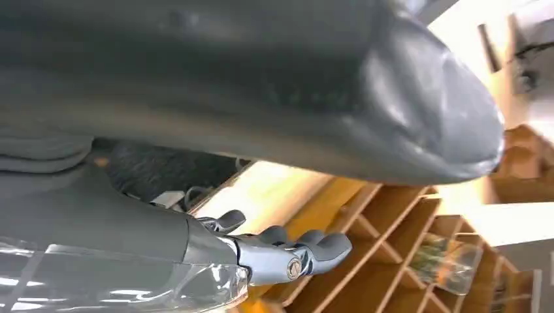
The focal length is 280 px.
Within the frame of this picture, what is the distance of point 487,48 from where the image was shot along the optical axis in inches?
42.29

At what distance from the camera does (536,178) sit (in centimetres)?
67.9

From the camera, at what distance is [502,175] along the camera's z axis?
73.1 cm
